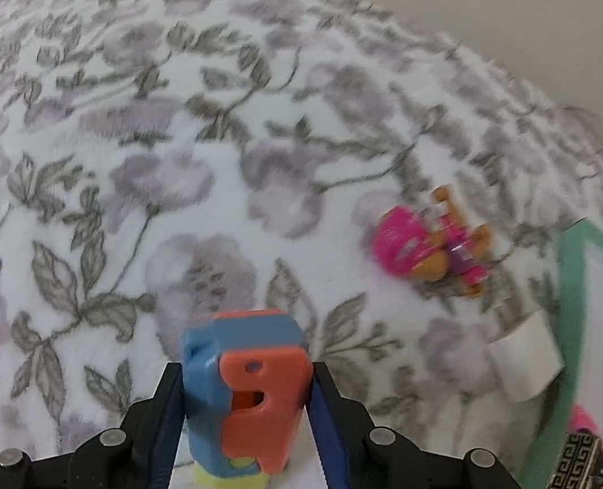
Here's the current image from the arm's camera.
For this image, determine the depth of the spot at pixel (x=73, y=462).
Answer:
5.2 cm.
Say which is more distant from the camera: the spot at pixel (x=428, y=190) or the spot at pixel (x=326, y=49).
Answer:
The spot at pixel (x=326, y=49).
What is the true 3D distance from the spot at pixel (x=326, y=49) to the spot at pixel (x=73, y=462)?
Answer:
33.9 cm.
How far does the spot at pixel (x=325, y=395) lie from the point of view of this shot?
Answer:
9.1 cm.
In this picture, how far from the camera is the spot at pixel (x=357, y=26)?
Answer:
32.0 cm.
Let me know the depth of the spot at pixel (x=255, y=112).
Answer:
24.1 cm.
I need to know if the spot at pixel (x=90, y=208) is closer than 8 cm to the camera. Return a boolean.
Answer:
False
Tell me how far it is between the spot at pixel (x=357, y=26) and the spot at pixel (x=325, y=395).
Answer:
36.4 cm.
